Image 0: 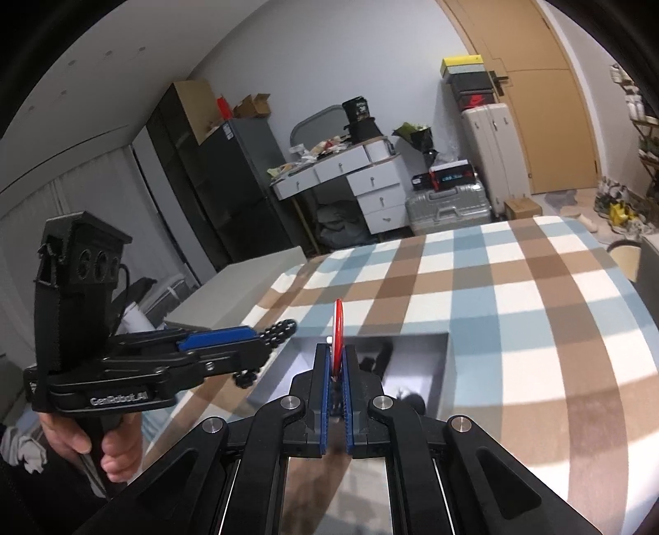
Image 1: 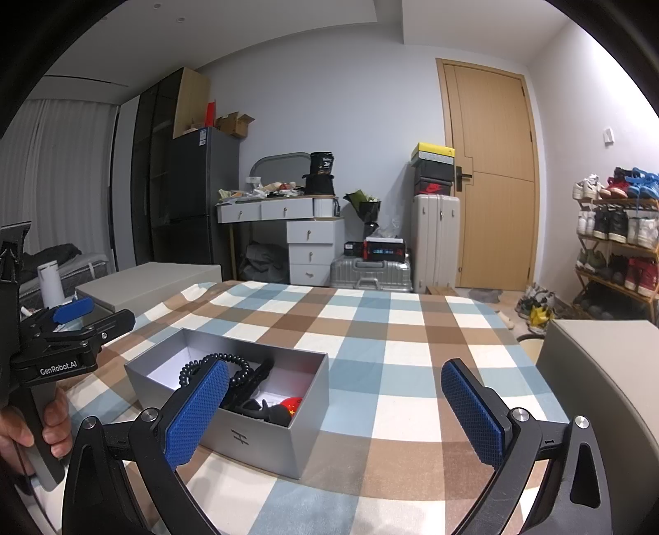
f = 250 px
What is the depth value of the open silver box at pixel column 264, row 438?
Maybe 142 mm.
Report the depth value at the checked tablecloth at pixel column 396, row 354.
About 333 mm from the camera.
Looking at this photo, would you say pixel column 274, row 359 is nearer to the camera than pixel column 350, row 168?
Yes.
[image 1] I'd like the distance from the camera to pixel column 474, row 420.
72 mm, roughly.
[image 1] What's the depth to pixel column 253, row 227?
2216 mm from the camera.
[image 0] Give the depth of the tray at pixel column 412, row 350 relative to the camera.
Around 227 mm.
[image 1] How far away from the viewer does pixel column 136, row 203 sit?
2037 mm, roughly.
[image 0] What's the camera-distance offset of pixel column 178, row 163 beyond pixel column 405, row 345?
Just about 1893 mm.
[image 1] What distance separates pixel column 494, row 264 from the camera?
Maybe 1909 mm.
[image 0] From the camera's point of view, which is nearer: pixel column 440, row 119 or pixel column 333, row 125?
The closer one is pixel column 440, row 119.
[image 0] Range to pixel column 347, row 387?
It's about 90 mm away.
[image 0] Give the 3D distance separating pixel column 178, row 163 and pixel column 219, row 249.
That's roughly 1114 mm.
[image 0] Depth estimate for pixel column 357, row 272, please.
Pixel column 357, row 272 sits about 530 mm away.
